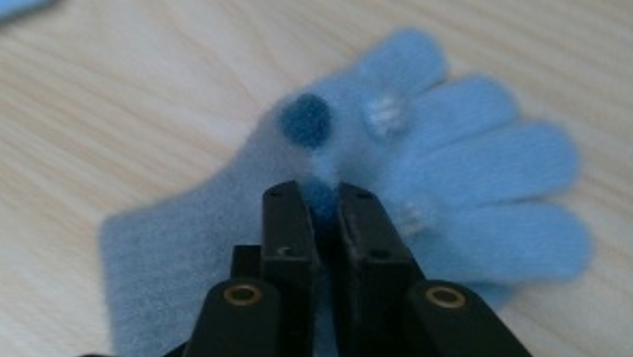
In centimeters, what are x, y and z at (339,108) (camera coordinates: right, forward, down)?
(0.4, 10.0, -1.5)

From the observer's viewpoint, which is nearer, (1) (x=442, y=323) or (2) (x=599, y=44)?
(1) (x=442, y=323)

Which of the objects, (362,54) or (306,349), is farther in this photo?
(362,54)

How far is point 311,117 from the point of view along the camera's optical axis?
99 mm

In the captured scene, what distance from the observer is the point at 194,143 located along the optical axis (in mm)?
131

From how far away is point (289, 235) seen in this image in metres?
0.08

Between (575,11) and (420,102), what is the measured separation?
0.08m

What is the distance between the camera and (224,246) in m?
0.09

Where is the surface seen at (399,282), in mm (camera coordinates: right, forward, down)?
(12, 72, 16)

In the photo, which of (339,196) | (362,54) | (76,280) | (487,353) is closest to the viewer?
(487,353)

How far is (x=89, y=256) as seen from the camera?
119mm

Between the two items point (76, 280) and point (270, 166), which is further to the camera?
point (76, 280)

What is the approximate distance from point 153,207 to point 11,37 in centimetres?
7.9

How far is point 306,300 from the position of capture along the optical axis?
71mm

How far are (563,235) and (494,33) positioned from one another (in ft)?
0.24

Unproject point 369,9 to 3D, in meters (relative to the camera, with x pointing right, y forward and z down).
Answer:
(0.016, 0.148, -0.052)

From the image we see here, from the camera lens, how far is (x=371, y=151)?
0.10 m

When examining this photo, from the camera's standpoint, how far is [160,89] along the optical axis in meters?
0.14

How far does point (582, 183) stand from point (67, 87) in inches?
5.84

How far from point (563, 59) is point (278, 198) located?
0.10 m

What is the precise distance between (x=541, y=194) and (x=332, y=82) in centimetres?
5.5

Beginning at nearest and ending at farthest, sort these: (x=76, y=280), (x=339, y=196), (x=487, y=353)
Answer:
1. (x=487, y=353)
2. (x=339, y=196)
3. (x=76, y=280)

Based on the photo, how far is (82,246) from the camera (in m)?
0.12
